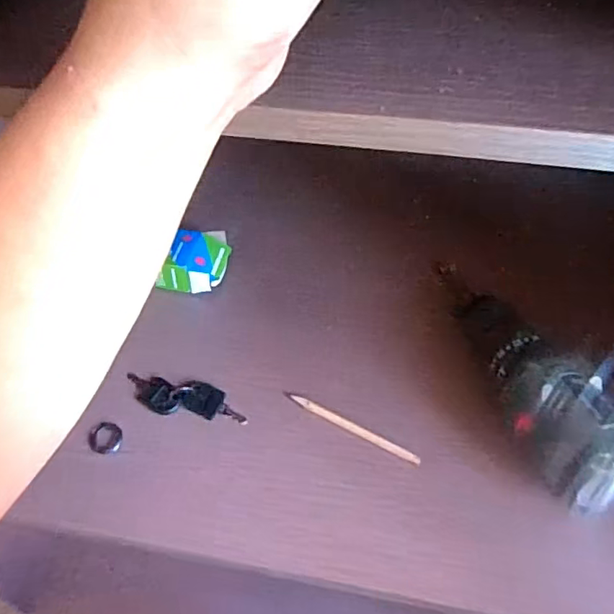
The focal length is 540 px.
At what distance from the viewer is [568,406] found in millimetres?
381

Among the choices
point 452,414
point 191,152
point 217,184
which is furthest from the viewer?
point 217,184

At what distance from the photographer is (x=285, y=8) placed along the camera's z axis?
132 mm

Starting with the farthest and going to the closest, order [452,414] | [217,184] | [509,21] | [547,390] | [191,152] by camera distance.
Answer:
[217,184] > [452,414] > [547,390] > [509,21] > [191,152]

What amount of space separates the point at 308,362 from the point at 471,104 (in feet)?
0.893

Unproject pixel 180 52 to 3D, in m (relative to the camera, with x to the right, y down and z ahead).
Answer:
(-0.033, -0.067, 0.133)

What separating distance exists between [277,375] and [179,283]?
12.3 cm

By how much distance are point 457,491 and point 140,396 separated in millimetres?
240

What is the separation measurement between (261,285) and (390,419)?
0.156 m

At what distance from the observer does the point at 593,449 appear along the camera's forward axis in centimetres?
36.4

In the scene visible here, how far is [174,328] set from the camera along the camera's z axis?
18.72 inches

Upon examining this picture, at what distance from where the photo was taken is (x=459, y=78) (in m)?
0.251

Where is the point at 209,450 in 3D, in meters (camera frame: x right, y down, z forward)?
(-0.074, 0.104, 0.412)

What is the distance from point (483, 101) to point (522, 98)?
17 mm

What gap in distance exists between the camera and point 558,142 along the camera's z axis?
0.765 ft

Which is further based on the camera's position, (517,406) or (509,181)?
(509,181)

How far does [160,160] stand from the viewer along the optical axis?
0.566 feet

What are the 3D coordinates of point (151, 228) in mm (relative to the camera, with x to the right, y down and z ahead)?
(-61, -31, 205)

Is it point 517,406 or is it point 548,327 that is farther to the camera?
point 548,327

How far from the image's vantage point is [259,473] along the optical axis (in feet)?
1.330

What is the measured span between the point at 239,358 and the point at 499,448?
205 mm

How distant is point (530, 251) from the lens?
462mm

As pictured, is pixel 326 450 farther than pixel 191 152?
Yes
